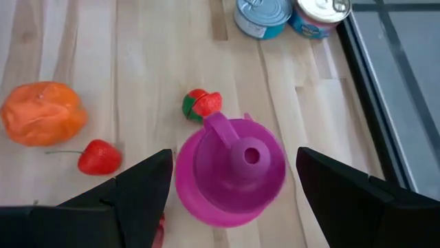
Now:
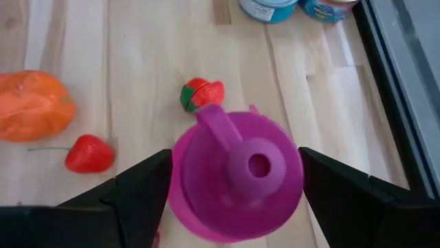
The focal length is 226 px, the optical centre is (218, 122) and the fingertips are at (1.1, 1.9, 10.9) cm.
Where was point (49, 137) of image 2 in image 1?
[63, 141]
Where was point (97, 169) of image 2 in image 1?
[106, 171]
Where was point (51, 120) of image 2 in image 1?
[66, 126]
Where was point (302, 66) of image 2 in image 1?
[292, 78]
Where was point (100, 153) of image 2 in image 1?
[109, 157]
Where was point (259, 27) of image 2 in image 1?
[253, 43]
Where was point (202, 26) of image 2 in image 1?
[202, 41]
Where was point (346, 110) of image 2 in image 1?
[331, 118]
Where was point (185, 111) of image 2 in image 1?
[187, 118]
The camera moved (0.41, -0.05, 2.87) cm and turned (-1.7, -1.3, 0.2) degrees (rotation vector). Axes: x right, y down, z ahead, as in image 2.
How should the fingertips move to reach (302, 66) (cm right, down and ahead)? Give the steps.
Same point in image 1: (292, 78)
Lens distortion: small
Corrected for the turn = (292, 78) rotated by (1.7, 1.3, -0.2) degrees = (298, 70)
Parallax in x = 298 - 302 = -4 px, too small to triangulate
Estimated depth ~ 30.1 cm
Right of the camera ~ 11.3 cm
Down from the camera ~ -7.6 cm
From the fingertips = (right, down, depth) - fingertips = (11.3, -7.6, 30.1) - (1.1, 1.9, 10.9) = (10.2, -9.5, 19.2) cm
Between the fingers? no
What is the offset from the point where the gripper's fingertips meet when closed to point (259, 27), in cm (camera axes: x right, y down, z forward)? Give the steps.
Same point in image 1: (253, 43)
Lens distortion: small
Corrected for the turn = (253, 43) rotated by (1.7, 1.3, -0.2) degrees = (258, 35)
Parallax in y = 35 - 27 = 8 px, too small to triangulate
Estimated depth ~ 31.3 cm
Right of the camera = (x - centre x) * depth / focal length = (259 - 218) * 31.3 / 226 = 5.7 cm
Down from the camera = (y - centre y) * depth / focal length = (27 - 122) * 31.3 / 226 = -13.2 cm
From the fingertips = (right, down, depth) - fingertips = (5.7, -13.2, 31.3) - (1.1, 1.9, 10.9) = (4.6, -15.1, 20.4) cm
Between the fingers? no
